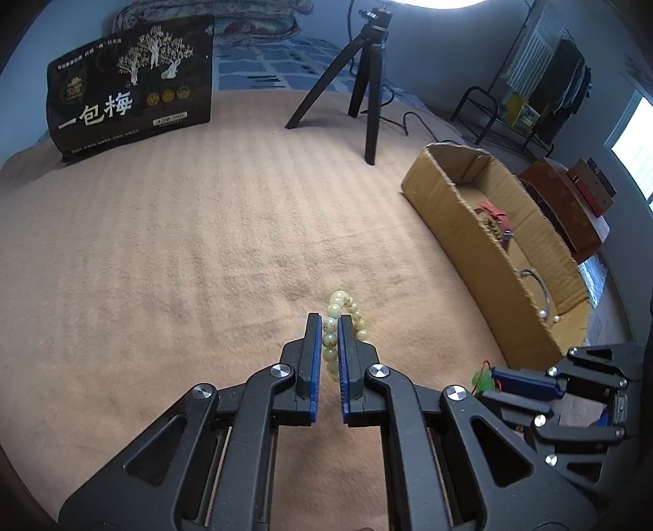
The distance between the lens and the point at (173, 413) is 53 millimeters.
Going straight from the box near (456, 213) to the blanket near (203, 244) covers 213 millimeters.
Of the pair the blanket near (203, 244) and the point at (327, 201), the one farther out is the point at (327, 201).
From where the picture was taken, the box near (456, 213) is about 200 millimeters away.
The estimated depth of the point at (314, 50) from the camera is 753 millimeters.
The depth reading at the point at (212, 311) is 153 millimeters.
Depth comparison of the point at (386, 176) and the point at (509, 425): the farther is the point at (386, 176).
